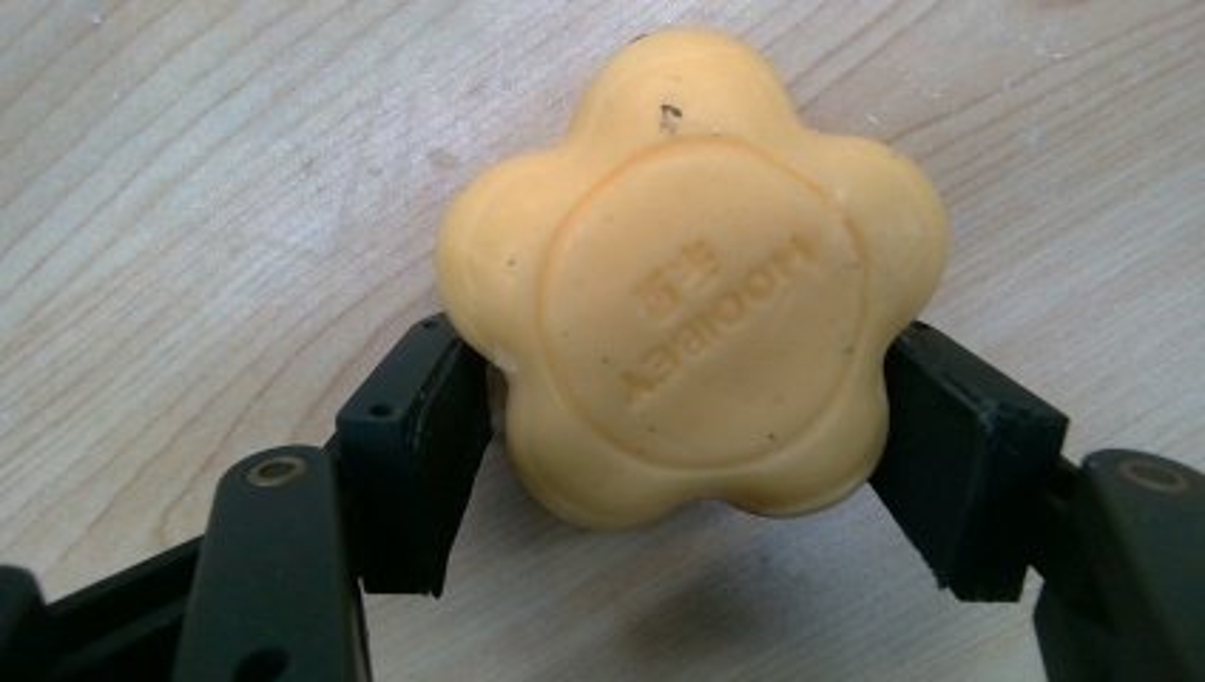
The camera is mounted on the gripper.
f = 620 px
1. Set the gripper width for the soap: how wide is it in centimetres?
5.3
